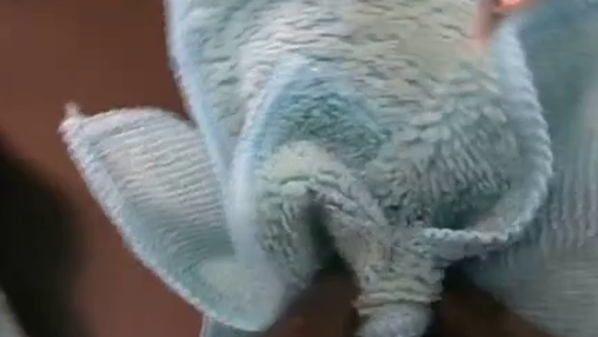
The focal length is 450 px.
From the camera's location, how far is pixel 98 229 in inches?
5.39

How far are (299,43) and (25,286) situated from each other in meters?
0.116

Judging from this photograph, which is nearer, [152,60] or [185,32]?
[185,32]

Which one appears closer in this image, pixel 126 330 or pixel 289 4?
pixel 289 4

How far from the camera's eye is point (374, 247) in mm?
83

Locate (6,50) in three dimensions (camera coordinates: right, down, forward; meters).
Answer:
(-0.084, -0.034, 0.140)

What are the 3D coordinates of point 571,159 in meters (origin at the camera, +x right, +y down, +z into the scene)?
(0.055, -0.002, 0.084)

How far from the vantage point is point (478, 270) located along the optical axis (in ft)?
0.285

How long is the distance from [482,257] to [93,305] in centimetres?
11.5

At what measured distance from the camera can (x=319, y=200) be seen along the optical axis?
87 millimetres

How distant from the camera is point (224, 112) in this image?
10.1cm

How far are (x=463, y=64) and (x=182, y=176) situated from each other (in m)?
0.069

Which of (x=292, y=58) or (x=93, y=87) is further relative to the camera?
(x=93, y=87)

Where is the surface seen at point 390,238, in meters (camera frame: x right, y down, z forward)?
(0.018, 0.013, 0.084)

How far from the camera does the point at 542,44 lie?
8.6cm

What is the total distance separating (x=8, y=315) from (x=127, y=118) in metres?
0.066

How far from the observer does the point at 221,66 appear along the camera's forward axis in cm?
10.0

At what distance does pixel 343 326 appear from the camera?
0.067 metres

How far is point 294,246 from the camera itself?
90mm
